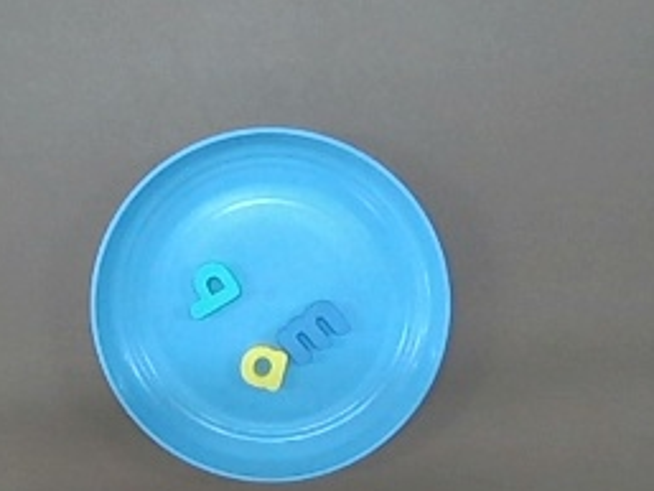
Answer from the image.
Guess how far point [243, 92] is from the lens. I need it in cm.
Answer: about 55.5cm
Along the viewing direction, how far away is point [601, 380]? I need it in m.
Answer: about 0.583m
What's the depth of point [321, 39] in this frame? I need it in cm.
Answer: about 55.6cm
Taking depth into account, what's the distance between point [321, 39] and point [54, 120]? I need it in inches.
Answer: about 6.2in
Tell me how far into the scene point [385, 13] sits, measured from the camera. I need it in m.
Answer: about 0.557m
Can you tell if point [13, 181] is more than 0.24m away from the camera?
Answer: yes
